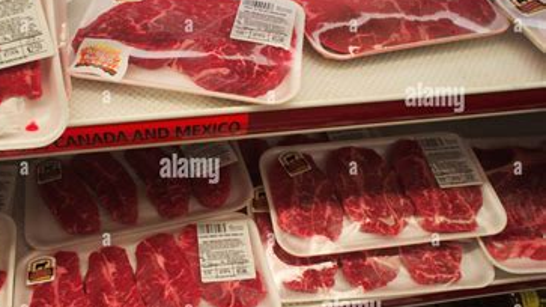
The vector from the white price label at (5,18) to the stack of meat package at (375,218) has a length of 0.47 m.
In camera coordinates, the package of beef at (140,292) has a depth of 0.89 m.
The estimated depth of the stack of meat package at (375,218) from the camera is 0.91 m.
The white price label at (5,18) lies at roughly 0.67 m from the camera.
Seen from the camera, the spot at pixel (60,220) lies further off than the spot at pixel (370,113) by about 0.17 m.
Looking through the camera, the red raw steak at (196,41) is about 0.78 m away.
The spot at pixel (366,157) lies at roughly 0.97 m from the camera.
The estimated depth of the spot at pixel (163,235) from the camera is 0.92 m.
